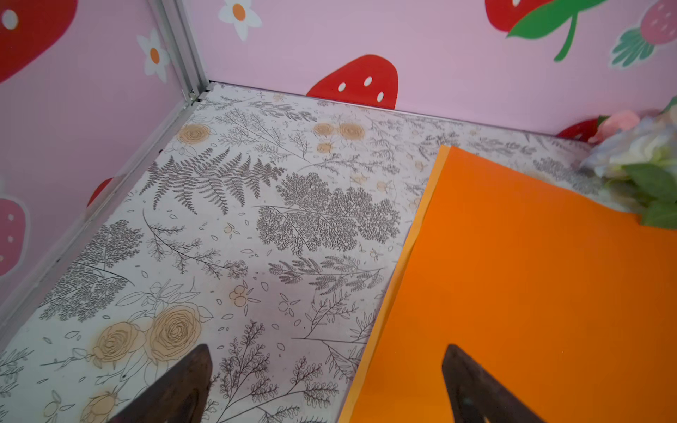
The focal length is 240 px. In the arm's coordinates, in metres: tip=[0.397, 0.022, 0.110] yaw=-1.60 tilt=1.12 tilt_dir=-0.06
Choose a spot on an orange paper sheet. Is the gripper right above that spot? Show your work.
Orange paper sheet: pixel (539, 281)
Going straight down, the gripper lands at: (318, 383)
Error right in the picture ≈ 0.210 m
Error up in the picture ≈ 0.076 m
Picture right, in the arm's axes = (cos(yaw), sin(yaw)) = (cos(-1.60), sin(-1.60)) = (-0.029, -1.000)
Picture up, in the arm's axes = (-sin(yaw), cos(yaw)) = (1.000, -0.029)
Move = error right × picture right + error up × picture up = 0.210 × (-0.029, -1.000) + 0.076 × (1.000, -0.029) = (0.070, -0.212) m
Goal = tip + move = (0.397, 0.022) + (0.070, -0.212) = (0.467, -0.190) m
Distance to move = √(0.070² + (-0.212)²) = 0.223 m
Lined up (within 0.02 m)? 0.223 ≥ 0.02, so no
